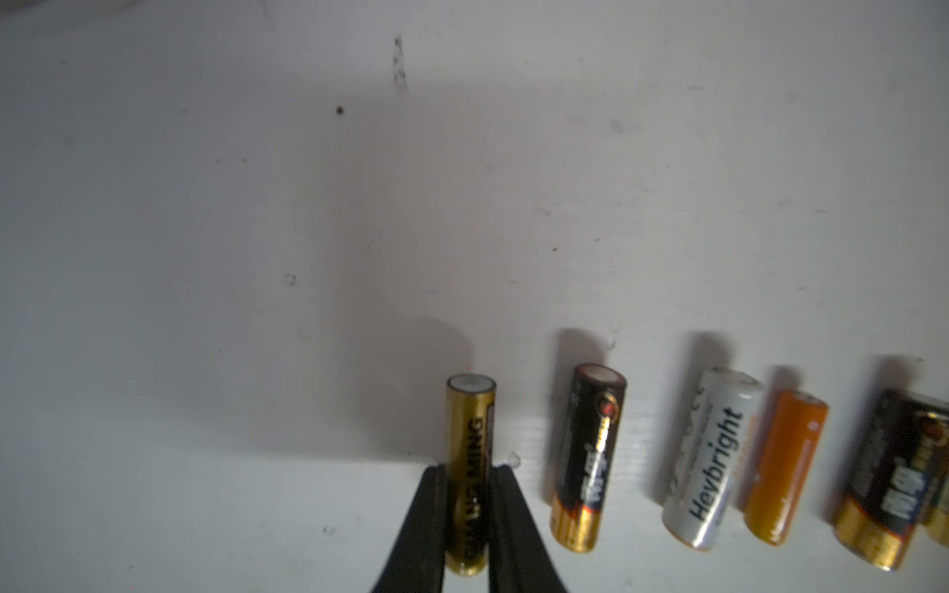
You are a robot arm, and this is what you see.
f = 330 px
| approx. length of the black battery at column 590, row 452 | 5.1 cm |
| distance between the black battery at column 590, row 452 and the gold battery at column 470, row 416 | 3.5 cm |
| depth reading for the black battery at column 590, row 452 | 8.9 cm |
